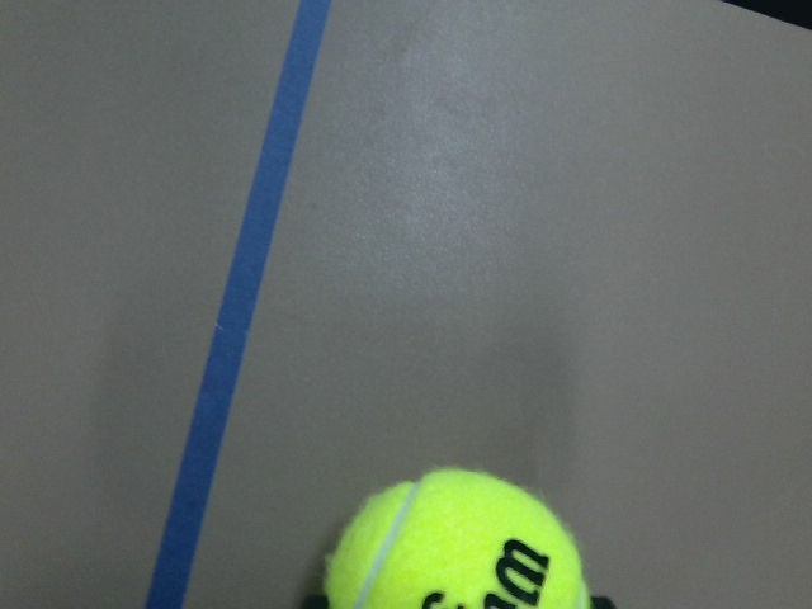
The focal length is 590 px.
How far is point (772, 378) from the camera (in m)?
0.212
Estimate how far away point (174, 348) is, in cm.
17.7
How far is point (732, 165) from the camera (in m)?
0.223
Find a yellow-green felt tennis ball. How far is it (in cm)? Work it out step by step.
Pixel: (454, 538)
Endpoints: (341, 538), (571, 538)
Span in pixels = 571 − 341 = 230 px
Real span ≈ 5.8 cm
Distance from the camera = focal length × real span / span in pixels = 590 × 5.8 / 230 = 14.9 cm
